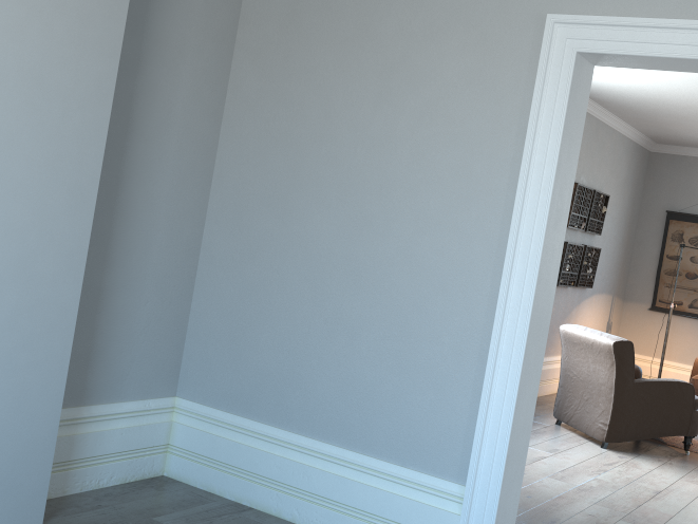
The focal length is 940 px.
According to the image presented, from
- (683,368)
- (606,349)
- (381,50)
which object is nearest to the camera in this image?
(381,50)

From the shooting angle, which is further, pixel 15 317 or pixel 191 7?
pixel 191 7

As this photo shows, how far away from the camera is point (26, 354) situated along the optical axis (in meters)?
3.34

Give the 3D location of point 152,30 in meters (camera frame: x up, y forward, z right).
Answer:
(0.96, 3.94, -0.81)

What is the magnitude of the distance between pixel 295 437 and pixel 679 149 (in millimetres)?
7578

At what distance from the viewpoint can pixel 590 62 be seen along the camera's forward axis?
142 inches

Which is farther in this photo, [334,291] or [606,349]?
[606,349]

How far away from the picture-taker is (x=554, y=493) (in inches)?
201

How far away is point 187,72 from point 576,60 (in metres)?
1.70

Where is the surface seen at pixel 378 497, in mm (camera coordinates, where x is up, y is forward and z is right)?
(-945, 3786, 121)

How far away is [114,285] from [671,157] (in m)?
7.90

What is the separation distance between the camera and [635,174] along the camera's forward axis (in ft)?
33.0

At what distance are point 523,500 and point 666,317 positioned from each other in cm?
600

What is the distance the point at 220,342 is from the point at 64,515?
1.00 m

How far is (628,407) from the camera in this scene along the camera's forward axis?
6.55m

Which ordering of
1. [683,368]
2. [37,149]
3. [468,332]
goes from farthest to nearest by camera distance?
[683,368] → [468,332] → [37,149]

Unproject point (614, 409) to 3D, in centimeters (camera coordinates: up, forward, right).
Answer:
(-104, 653, 188)

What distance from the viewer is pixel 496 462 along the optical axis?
3.55 metres

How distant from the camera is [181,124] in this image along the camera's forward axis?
4.17 meters

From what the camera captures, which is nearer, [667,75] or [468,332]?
[468,332]

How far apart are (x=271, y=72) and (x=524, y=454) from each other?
2.00 m

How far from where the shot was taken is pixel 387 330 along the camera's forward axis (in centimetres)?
386

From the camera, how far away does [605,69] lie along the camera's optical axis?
687cm
